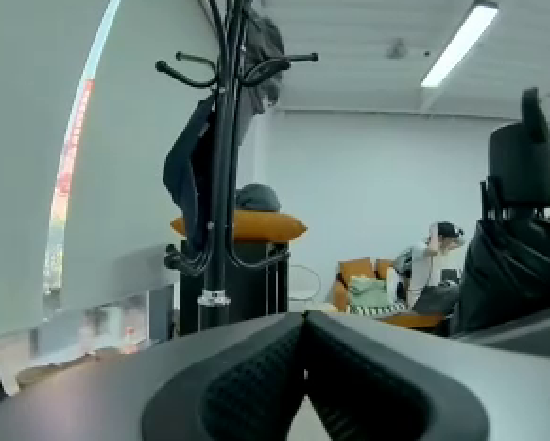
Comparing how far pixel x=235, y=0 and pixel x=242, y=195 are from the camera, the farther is pixel x=242, y=195.
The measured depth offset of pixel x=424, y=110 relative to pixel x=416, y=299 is 0.5 metres.
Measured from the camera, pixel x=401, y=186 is 3.1 metres away.
